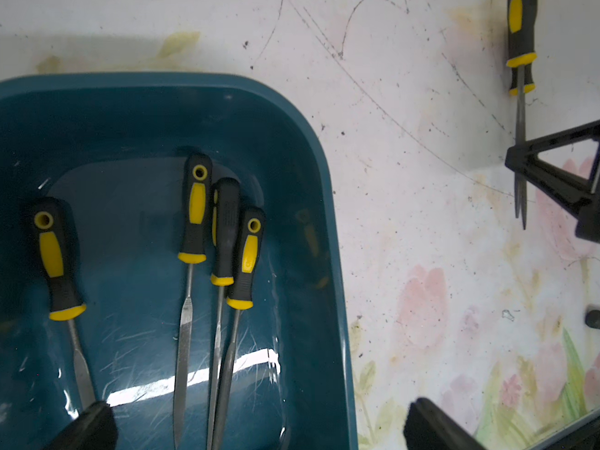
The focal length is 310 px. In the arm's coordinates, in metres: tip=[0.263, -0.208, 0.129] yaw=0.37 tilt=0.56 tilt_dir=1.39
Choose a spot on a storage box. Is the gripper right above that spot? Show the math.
Storage box: at (337, 309)
Going straight down, the gripper lands at: (207, 326)
Offset right in the image ~ 0.057 m
Offset up in the image ~ 0.019 m
Image right, in the arm's axes = (cos(yaw), sin(yaw)) = (cos(0.37), sin(0.37)) = (0.932, 0.362)
Image up, in the arm's axes = (-sin(yaw), cos(yaw)) = (-0.362, 0.932)
Move = offset right * image right + offset up * image up = 0.057 * (0.932, 0.362) + 0.019 * (-0.362, 0.932) = (0.046, 0.038) m
Goal = tip + move = (0.263, -0.208) + (0.046, 0.038) = (0.309, -0.170) m
Length of the move = sqrt(0.046**2 + 0.038**2) = 0.060 m
Lined up (within 0.02 m)? 0.060 >= 0.02, so no
